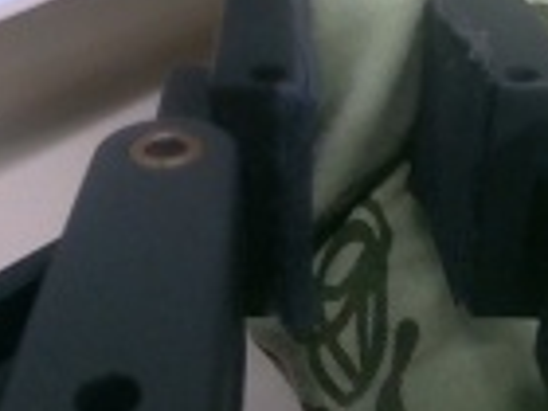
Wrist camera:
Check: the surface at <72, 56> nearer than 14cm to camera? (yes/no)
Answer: No
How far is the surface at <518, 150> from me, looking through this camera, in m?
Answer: 0.086
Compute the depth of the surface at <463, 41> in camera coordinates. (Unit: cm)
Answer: 9.1
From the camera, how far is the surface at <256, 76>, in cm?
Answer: 8.6
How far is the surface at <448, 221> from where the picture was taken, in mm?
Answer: 99
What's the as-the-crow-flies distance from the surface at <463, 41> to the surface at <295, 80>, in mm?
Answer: 20
